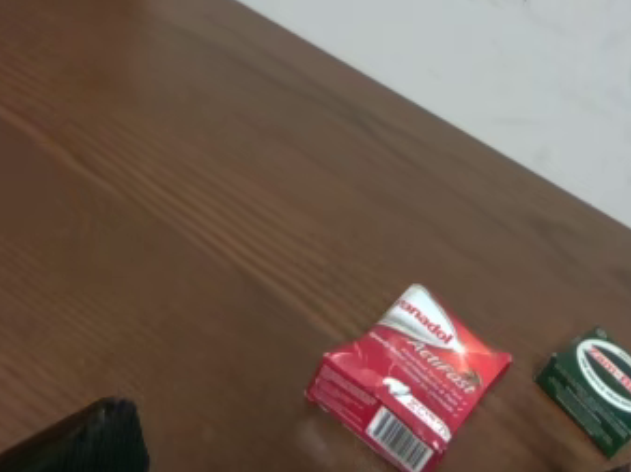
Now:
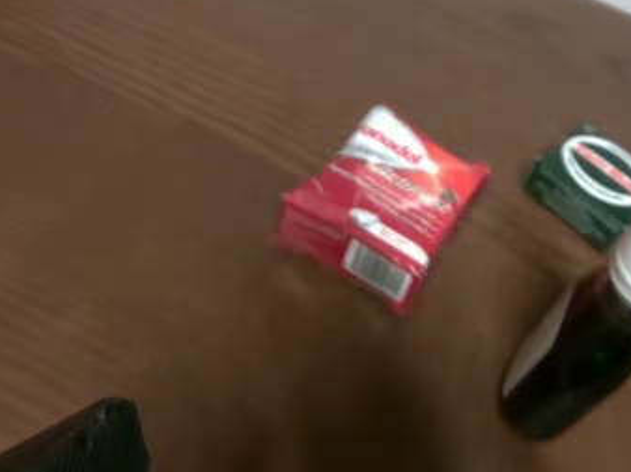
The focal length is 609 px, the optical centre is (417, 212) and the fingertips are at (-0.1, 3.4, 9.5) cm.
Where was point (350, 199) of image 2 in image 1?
[385, 368]
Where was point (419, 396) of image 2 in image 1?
out of view
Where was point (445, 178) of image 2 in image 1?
[471, 361]
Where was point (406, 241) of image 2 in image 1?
[432, 417]
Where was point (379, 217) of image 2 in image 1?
[410, 389]
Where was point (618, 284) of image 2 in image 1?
out of view
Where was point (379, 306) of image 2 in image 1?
out of view
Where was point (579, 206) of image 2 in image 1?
[590, 407]
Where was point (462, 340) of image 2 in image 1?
out of view
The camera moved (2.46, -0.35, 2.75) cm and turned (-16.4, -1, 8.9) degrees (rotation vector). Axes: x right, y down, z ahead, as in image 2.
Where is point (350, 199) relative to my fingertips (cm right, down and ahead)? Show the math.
Same point in image 1: (385, 368)
Lens distortion: small
Without the rotation = (385, 368) rotated by (16.4, 1, -8.9) degrees = (407, 193)
Parallax in x = 407 − 350 = 57 px
Pixels from centre = 407 − 417 = -10 px
Depth = (focal length × move right − pixels from centre × move ahead) / parallax = (609 × 2.46 − (-10) × 2.75) / 57 = (1498.14 − (-27.5)) / 57 = 1525.64 / 57 = 26.8 cm
Right of the camera = (x − centre x) × depth / focal length = (350 − 417) × 26.8 / 609 = -2.9 cm
Down from the camera = (y − centre y) × depth / focal length = (199 − 212) × 26.8 / 609 = -0.6 cm
From the fingertips = (right, down, depth) − fingertips = (-2.9, -0.6, 26.8) − (-0.1, 3.4, 9.5) = (-2.8, -4.0, 17.3) cm
Between the fingers? no
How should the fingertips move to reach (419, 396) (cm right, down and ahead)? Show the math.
Same point in image 1: out of view, so can't triangulate
Depth ≈ 25.7 cm
Right of the camera = (x − centre x) × depth / focal length = (419 − 417) × 25.7 / 609 = 0.1 cm
Down from the camera = (y − centre y) × depth / focal length = (396 − 212) × 25.7 / 609 = 7.8 cm
From the fingertips = (right, down, depth) − fingertips = (0.1, 7.8, 25.7) − (-0.1, 3.4, 9.5) = (0.2, 4.4, 16.2) cm
Between the fingers? no
